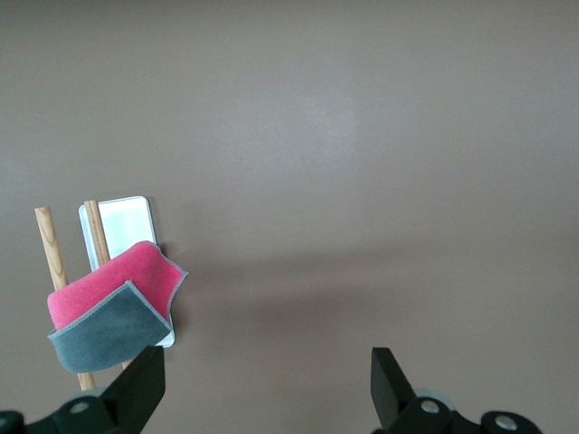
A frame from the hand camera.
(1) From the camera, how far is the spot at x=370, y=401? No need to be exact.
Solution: About 55 cm
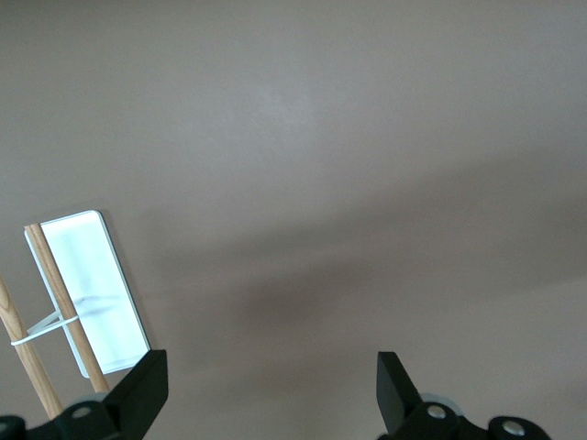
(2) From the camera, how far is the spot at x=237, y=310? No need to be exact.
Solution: About 53 cm
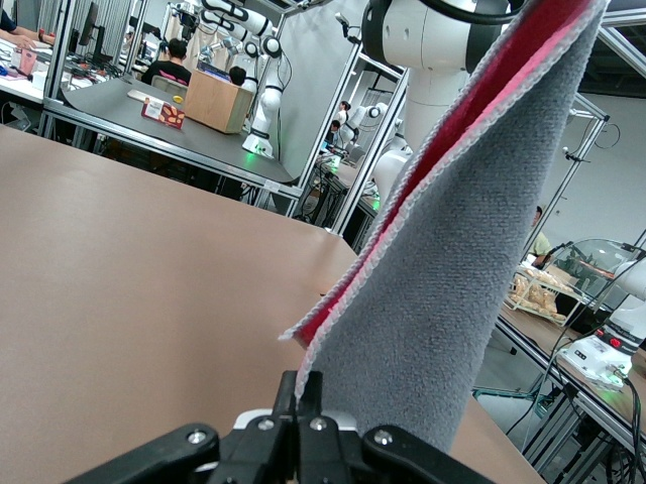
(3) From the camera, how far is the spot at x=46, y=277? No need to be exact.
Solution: About 60 cm
